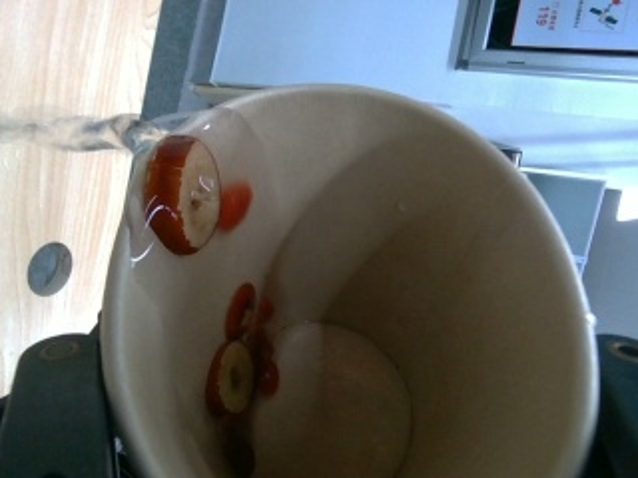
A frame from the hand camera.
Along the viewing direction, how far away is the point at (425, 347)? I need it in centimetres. 12.0
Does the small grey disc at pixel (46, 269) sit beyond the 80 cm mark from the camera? no
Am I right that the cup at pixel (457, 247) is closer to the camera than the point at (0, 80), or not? yes
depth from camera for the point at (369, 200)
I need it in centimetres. 10.6
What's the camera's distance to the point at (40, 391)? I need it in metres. 0.057
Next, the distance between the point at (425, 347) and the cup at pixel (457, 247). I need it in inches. 1.5
